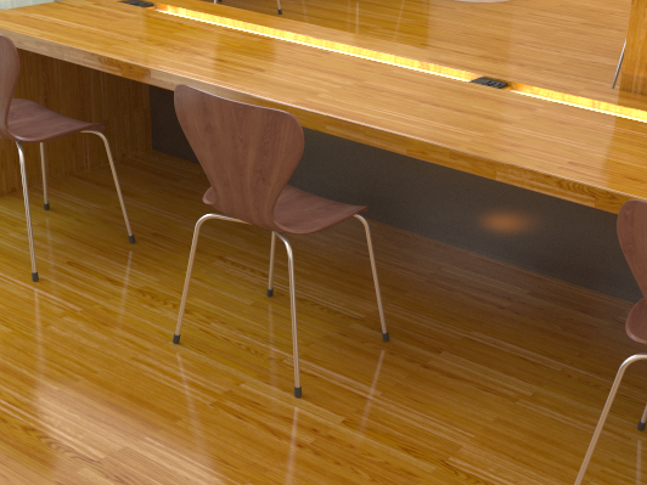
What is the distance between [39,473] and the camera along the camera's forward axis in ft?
7.58

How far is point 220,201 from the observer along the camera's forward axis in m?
2.61

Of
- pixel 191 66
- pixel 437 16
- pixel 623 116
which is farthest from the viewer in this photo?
pixel 437 16

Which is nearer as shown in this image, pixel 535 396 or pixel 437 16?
pixel 535 396

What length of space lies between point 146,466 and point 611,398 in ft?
3.24

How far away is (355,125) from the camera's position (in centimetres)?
260

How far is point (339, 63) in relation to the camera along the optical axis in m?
3.11

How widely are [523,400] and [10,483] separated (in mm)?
1173

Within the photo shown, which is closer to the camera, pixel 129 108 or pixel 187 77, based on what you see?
pixel 187 77

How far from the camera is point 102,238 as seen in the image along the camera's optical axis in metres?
3.43

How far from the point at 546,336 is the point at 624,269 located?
36 centimetres

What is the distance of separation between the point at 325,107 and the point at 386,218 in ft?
3.08

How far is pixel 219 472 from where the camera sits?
232cm

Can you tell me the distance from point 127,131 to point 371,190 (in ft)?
3.46

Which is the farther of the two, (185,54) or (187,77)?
(185,54)

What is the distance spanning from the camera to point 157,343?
2825mm

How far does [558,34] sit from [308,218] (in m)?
2.40

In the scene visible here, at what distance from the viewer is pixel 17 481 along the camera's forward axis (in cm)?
228

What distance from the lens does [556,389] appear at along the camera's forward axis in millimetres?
2638

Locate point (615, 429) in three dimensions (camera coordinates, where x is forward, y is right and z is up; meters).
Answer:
(2.48, 0.68, -0.44)

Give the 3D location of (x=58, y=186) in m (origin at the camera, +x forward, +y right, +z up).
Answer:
(3.84, -0.91, 0.19)

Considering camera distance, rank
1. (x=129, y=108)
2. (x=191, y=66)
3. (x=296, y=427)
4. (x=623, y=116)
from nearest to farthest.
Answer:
1. (x=296, y=427)
2. (x=623, y=116)
3. (x=191, y=66)
4. (x=129, y=108)

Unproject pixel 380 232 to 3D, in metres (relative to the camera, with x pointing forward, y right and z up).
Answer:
(3.52, 0.19, 0.03)
